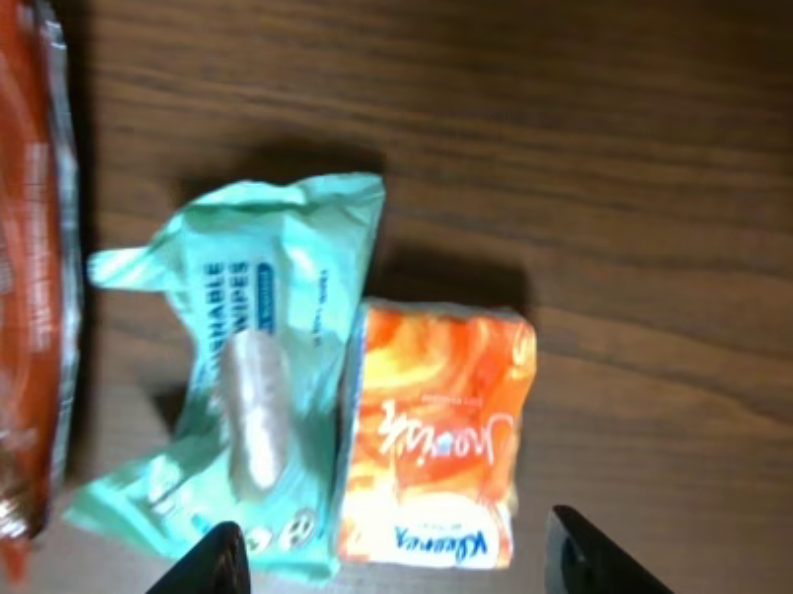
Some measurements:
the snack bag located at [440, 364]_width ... 0.049 meters.
